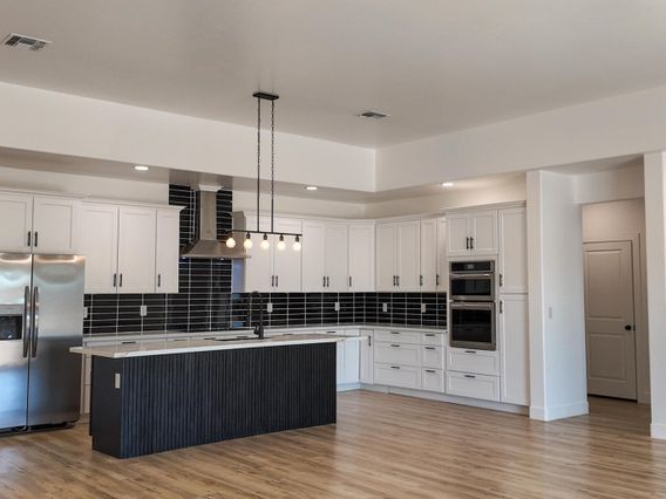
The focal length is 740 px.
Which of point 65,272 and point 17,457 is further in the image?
point 65,272

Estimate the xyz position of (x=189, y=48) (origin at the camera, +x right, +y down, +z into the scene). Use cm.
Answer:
(-105, -148, 546)

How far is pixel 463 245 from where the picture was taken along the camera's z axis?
8.40 m

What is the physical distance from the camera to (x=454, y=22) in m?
4.90

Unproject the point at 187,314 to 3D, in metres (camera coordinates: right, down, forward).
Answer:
(-1.67, 0.75, 8.63)

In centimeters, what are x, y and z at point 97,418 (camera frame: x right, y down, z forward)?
(-193, 140, 625)

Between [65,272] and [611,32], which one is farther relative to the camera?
[65,272]

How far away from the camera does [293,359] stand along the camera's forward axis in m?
6.99

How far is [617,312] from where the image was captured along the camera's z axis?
29.4 feet

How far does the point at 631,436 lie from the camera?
6541 mm

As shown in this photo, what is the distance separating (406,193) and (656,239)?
367 cm

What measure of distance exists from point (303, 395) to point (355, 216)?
409 centimetres

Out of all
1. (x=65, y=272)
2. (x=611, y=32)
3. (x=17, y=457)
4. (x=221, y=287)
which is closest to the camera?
(x=611, y=32)

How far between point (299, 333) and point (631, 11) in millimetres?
5895

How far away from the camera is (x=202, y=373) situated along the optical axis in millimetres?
6365

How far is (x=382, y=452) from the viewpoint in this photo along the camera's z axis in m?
5.96

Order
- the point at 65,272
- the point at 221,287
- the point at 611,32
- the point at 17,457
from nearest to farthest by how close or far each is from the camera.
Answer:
1. the point at 611,32
2. the point at 17,457
3. the point at 65,272
4. the point at 221,287

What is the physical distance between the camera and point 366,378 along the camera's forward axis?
384 inches

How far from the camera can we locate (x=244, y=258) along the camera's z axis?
8955 mm

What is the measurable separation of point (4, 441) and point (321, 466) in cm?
299

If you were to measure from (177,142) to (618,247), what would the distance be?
214 inches

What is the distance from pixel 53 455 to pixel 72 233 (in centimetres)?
238
